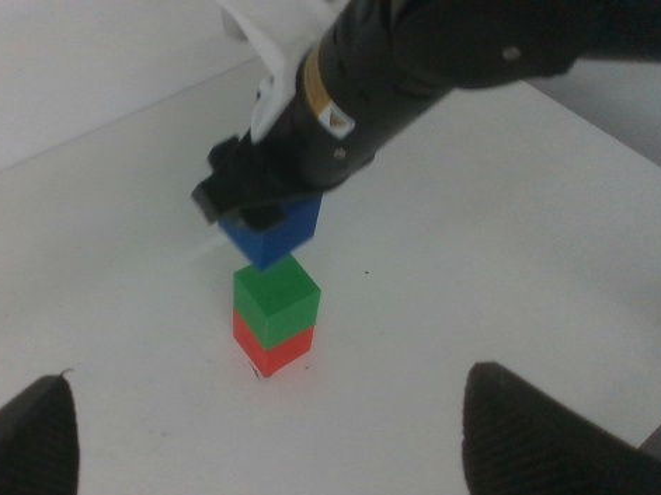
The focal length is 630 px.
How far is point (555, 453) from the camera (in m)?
0.09
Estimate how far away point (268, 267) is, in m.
0.50
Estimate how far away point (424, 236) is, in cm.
63.4
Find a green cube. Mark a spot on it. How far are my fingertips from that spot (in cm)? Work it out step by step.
Where the fingertips would meet: at (276, 408), depth ≈ 11.9 cm
Green cube: at (275, 293), depth ≈ 48.7 cm
Ahead = object depth - fingertip depth = 48.7 - 11.9 = 36.8 cm
Right of the fingertips ≈ 1.1 cm
Down from the fingertips ≈ 0.1 cm
Straight-line distance = √(ahead² + right² + down²) = √(36.8² + 1.1² + 0.1²) = 36.8 cm
